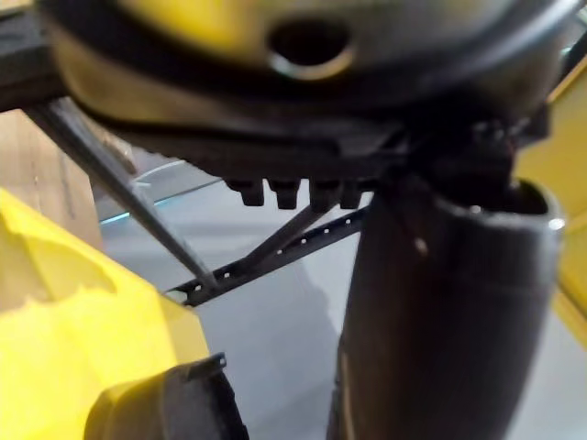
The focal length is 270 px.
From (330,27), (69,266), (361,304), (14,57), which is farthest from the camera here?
(69,266)

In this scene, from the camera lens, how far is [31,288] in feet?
0.461

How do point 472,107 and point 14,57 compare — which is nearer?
point 472,107

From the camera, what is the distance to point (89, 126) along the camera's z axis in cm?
17.2

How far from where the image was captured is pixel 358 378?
6.6cm

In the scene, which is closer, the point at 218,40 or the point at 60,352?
the point at 218,40

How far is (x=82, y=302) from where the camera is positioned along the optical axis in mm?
176

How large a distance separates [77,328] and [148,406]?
6.2cm

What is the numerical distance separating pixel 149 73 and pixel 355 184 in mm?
56

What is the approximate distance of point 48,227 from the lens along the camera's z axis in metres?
0.170

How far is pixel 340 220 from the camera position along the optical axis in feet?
1.971

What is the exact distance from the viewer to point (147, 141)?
0.055 m

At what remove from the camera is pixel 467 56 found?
0.043 meters

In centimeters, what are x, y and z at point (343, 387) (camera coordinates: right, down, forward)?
(1.0, 4.0, 7.2)

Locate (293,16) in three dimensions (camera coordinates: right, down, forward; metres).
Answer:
(-0.002, -0.034, 0.043)

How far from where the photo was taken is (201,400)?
214mm

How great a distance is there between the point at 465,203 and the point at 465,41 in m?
0.026

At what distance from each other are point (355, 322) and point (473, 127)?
47 millimetres

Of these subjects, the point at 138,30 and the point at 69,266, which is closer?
the point at 138,30

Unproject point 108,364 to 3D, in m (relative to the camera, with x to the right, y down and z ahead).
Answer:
(-0.127, 0.084, 0.178)

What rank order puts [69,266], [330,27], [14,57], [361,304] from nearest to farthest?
[330,27] → [361,304] → [14,57] → [69,266]

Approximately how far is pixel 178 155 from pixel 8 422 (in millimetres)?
131

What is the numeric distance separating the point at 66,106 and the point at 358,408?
0.200 meters
